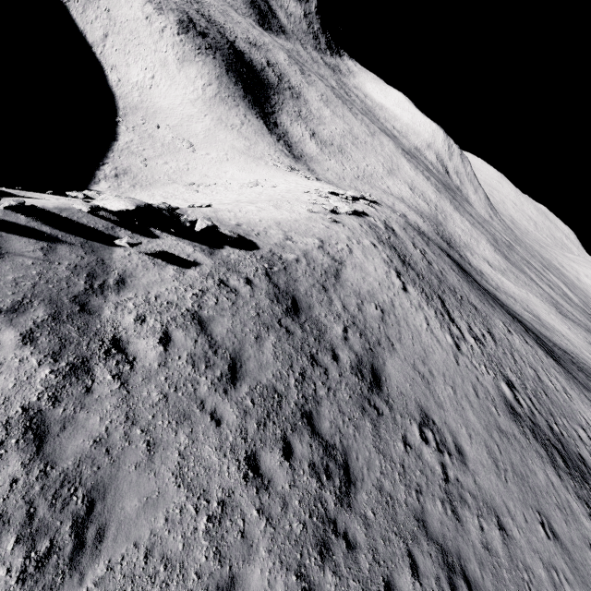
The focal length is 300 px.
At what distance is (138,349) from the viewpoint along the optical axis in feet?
22.9

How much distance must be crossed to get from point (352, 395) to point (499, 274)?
85.7 m

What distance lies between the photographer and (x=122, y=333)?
23.5 feet

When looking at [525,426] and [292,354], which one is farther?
[525,426]

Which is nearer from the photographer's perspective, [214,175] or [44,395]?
[44,395]

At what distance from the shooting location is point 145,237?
10695 millimetres

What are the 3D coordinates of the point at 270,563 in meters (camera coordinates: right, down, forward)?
(-0.48, 5.10, 5.62)

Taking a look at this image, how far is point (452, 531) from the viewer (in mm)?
8484

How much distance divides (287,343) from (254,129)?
220 feet

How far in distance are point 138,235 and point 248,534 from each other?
9.67m

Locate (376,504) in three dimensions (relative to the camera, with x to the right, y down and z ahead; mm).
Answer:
(2105, 5450, 7699)

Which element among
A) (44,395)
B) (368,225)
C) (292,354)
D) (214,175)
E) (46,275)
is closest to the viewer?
(44,395)

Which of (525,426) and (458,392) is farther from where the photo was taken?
(525,426)

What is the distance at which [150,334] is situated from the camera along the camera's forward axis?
24.5 feet

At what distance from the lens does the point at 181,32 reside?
6334 cm

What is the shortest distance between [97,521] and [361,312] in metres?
11.5

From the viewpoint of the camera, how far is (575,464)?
16109 millimetres

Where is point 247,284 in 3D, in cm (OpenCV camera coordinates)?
(-173, -39, 1074)

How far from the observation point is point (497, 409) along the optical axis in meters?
15.2

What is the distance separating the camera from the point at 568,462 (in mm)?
15750

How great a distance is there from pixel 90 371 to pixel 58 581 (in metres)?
3.29

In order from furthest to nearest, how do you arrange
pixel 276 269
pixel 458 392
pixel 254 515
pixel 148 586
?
pixel 458 392 > pixel 276 269 > pixel 254 515 > pixel 148 586

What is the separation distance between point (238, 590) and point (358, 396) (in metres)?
6.07
